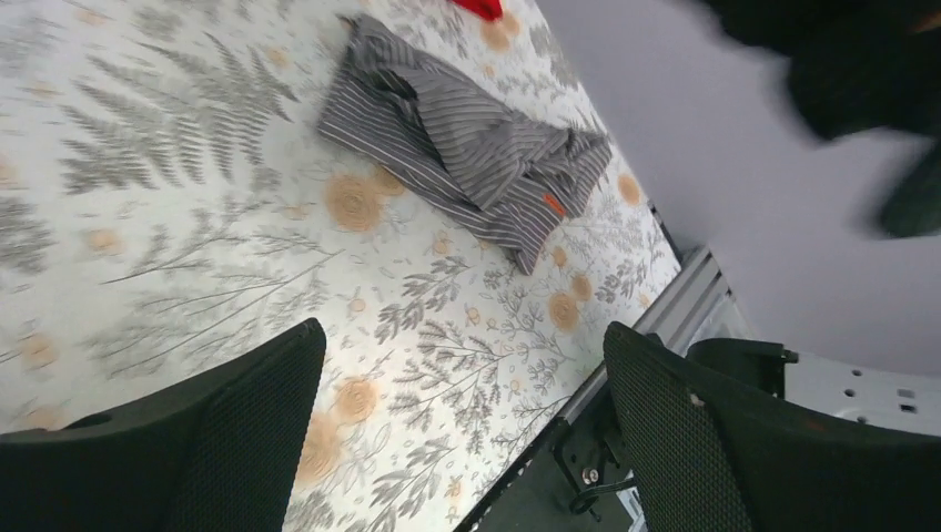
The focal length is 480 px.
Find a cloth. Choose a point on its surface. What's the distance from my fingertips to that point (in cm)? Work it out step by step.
Where the fingertips would meet: at (465, 331), depth ≈ 14.9 cm
Cloth: at (504, 169), depth ≈ 40.5 cm
Ahead = object depth - fingertip depth = 40.5 - 14.9 = 25.6 cm
Right of the fingertips ≈ 2.9 cm
Down from the fingertips ≈ -10.6 cm
Total distance = sqrt(ahead^2 + right^2 + down^2) = sqrt(25.6^2 + 2.9^2 + (-10.6)^2) = 27.9 cm
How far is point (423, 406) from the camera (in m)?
0.342
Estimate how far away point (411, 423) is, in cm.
33.2
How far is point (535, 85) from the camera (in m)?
0.529
